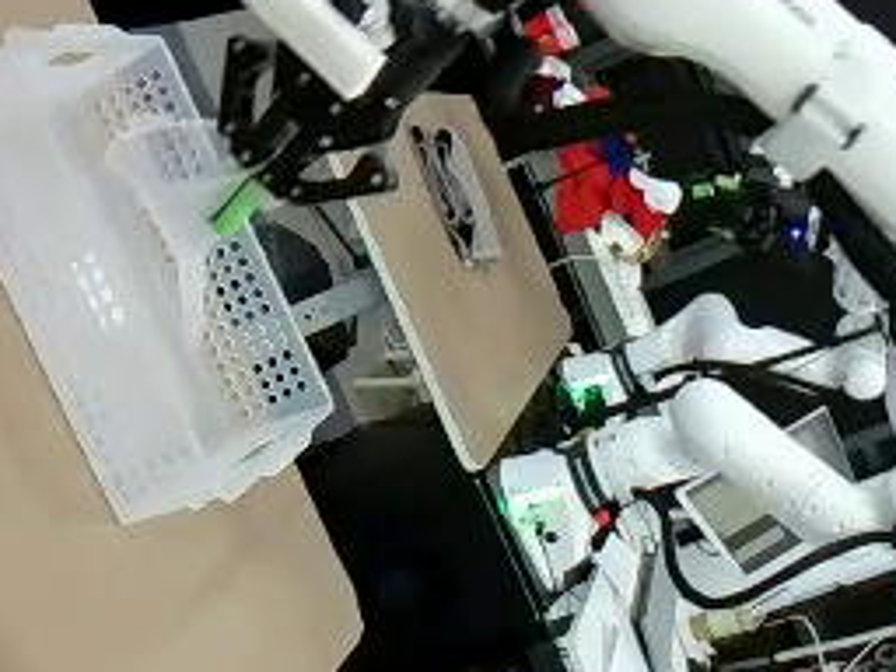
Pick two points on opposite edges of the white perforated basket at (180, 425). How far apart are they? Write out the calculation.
Physical span ≈ 29.2 cm
Opposite edges: (32, 31), (244, 492)
Apparent span = sqrt((244 - 32)^2 + (492 - 31)^2) = 507 px
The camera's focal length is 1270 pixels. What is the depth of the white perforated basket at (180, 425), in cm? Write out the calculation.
Depth = focal length * physical span / apparent span = 1270 * 29.2 / 507 = 73.1 cm
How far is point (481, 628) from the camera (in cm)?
201.6
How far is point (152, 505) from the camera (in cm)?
69.5
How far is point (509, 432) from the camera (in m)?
2.122
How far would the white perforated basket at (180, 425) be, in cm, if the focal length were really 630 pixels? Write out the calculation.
Depth = focal length * physical span / apparent span = 630 * 29.2 / 507 = 36.3 cm
